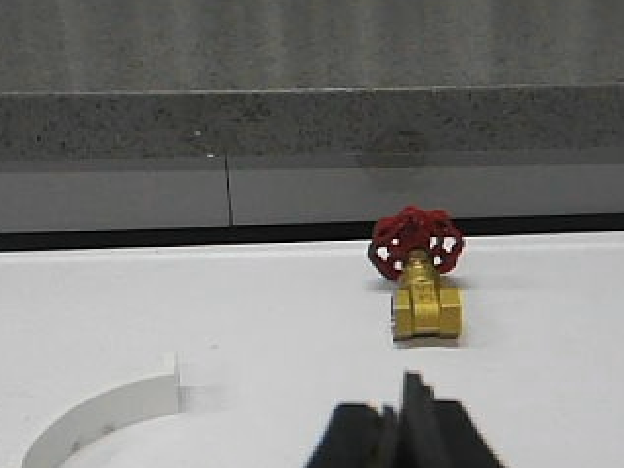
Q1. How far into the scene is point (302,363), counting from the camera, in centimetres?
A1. Around 47.3 centimetres

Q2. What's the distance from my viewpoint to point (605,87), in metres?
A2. Around 0.540 metres

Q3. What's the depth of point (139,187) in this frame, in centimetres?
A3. Around 59.0 centimetres

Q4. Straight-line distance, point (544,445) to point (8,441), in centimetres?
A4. Around 23.1 centimetres

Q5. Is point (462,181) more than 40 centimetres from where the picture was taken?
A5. Yes

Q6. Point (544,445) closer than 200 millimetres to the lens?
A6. No

